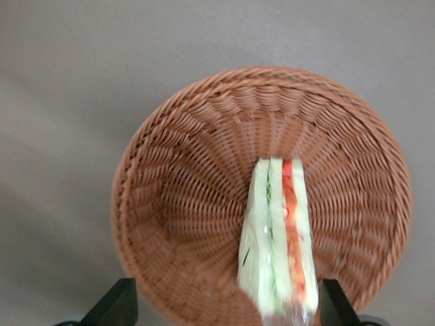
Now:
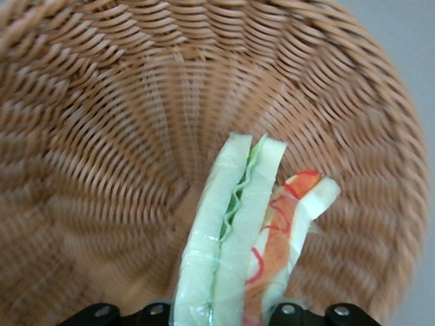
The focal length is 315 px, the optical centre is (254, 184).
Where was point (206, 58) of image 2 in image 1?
[255, 118]
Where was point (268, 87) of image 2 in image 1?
[296, 129]
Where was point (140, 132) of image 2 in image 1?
[219, 171]
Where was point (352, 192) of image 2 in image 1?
[360, 184]
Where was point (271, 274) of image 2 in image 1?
moved
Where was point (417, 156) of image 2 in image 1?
[397, 158]
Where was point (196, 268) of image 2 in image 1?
moved
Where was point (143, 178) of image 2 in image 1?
[224, 200]
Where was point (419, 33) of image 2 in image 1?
[386, 76]
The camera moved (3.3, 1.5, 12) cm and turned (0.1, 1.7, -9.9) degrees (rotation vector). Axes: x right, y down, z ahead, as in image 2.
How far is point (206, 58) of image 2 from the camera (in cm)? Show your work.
In image 1: (255, 118)
Lens distortion: small
Corrected for the turn = (255, 118) rotated by (-0.1, -1.7, 9.9) degrees = (257, 119)
Shift in y = 119 − 58 = 61 px
Pixels from centre = 119 − 184 = -65 px
Depth = (focal length × move down − pixels from centre × move ahead) ÷ shift = (315 × 1.5 − (-65) × 12) ÷ 61 = (472.5 − (-780)) ÷ 61 = 1252.5 ÷ 61 = 20.5 cm
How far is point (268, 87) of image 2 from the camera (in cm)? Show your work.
In image 1: (296, 129)
Lens distortion: small
Corrected for the turn = (296, 129) rotated by (-0.1, -1.7, 9.9) degrees = (295, 137)
Shift in y = 137 − 87 = 50 px
Pixels from centre = 137 − 184 = -47 px
Depth = (focal length × move down − pixels from centre × move ahead) ÷ shift = (315 × 1.5 − (-47) × 12) ÷ 50 = (472.5 − (-564)) ÷ 50 = 1036.5 ÷ 50 = 20.7 cm
